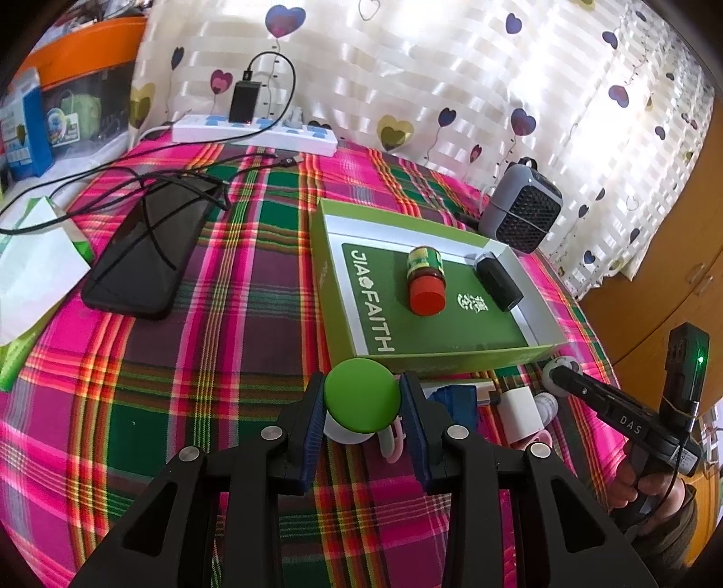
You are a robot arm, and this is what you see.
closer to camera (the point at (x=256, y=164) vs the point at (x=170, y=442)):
point at (x=170, y=442)
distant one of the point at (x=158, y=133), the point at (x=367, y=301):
point at (x=158, y=133)
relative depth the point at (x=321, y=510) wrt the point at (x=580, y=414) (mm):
-110
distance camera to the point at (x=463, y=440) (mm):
71
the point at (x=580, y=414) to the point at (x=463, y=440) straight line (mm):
273
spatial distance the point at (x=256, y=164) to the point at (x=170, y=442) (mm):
312
